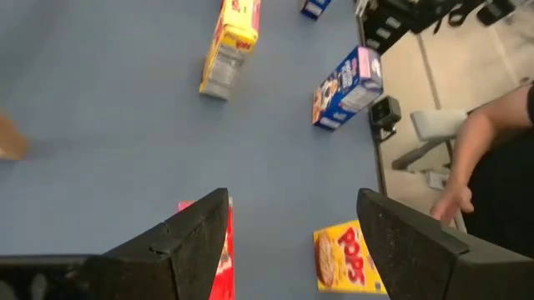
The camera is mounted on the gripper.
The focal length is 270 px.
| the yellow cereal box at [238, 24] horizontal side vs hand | Left |
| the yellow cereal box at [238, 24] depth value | 28.9 centimeters |
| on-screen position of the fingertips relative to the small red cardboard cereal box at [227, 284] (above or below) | Above |
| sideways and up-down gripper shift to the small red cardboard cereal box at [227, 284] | 4.2 centimeters to the left and 10.7 centimeters down |
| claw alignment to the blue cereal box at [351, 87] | 10.0 centimeters to the right and 1.3 centimeters up |
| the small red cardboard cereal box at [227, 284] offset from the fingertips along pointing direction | 6.0 centimeters |
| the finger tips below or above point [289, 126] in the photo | Below |
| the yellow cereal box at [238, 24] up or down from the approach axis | Up |
